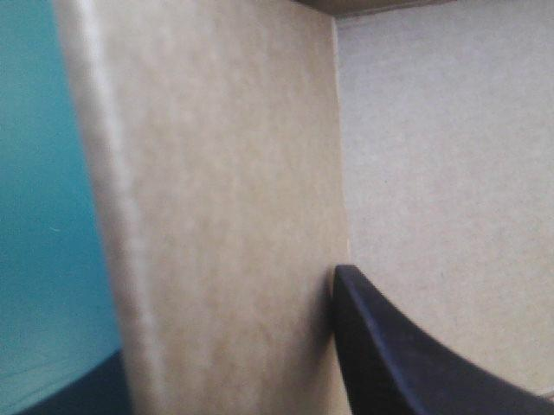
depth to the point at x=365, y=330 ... 3.3 inches
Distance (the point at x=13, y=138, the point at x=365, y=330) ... 11.4 inches
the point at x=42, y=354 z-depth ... 10.6 inches
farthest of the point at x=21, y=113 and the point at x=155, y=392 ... the point at x=21, y=113
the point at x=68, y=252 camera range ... 11.1 inches
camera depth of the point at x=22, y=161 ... 11.4 inches
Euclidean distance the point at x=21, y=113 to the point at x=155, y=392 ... 11.4 inches
